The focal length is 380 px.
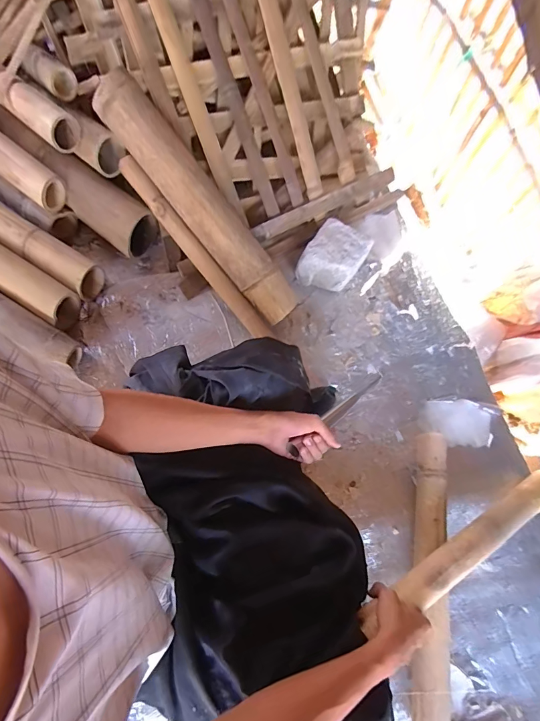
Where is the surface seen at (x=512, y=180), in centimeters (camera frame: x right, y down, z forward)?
(81.2, -56.6, 163.2)

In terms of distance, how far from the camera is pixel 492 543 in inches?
25.99

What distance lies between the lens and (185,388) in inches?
23.05

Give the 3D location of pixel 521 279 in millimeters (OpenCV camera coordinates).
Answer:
(771, -207, 1412)

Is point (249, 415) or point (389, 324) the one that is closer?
point (249, 415)

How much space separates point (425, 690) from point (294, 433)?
1.614ft

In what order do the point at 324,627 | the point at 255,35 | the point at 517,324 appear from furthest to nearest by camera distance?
the point at 517,324 → the point at 255,35 → the point at 324,627

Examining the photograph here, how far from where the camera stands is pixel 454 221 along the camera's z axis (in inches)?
74.57

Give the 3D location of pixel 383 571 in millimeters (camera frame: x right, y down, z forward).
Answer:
(218, 420, 698)

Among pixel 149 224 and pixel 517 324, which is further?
pixel 517 324

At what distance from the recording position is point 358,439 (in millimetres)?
816

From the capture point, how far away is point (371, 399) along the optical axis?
858mm

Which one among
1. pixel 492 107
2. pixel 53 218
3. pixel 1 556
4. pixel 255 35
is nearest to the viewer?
pixel 1 556

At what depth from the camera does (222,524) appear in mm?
533

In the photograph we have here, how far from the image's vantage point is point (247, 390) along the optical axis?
60.1cm

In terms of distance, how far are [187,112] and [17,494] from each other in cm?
90.0

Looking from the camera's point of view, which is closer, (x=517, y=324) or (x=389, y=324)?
(x=389, y=324)

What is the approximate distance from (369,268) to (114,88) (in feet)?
2.044

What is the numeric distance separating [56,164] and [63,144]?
59 mm

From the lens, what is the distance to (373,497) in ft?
2.471

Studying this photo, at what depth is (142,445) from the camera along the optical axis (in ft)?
1.538

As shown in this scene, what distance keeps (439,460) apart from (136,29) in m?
1.009

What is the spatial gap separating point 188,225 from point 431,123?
159.2 cm
